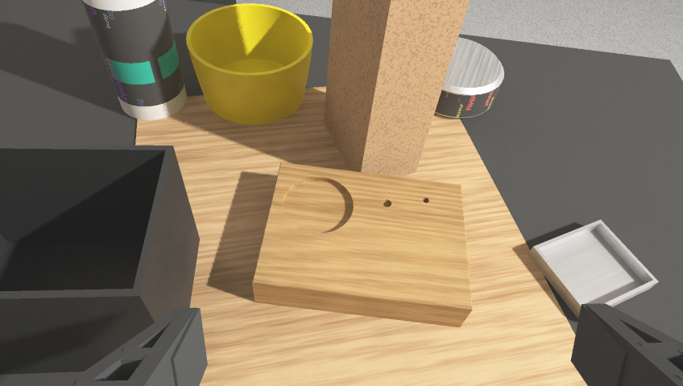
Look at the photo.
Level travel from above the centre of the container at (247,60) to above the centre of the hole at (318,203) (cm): 15.9 cm
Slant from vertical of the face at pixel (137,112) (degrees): 0°
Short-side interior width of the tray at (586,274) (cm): 5.1 cm
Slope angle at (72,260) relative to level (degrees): 0°
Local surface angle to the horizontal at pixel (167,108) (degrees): 90°
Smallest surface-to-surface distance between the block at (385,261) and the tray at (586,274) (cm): 5.4 cm
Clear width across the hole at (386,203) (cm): 0.6 cm
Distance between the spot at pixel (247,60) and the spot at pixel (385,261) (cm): 25.7 cm
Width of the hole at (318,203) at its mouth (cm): 4.8 cm
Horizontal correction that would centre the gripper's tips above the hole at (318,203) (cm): 15.2 cm
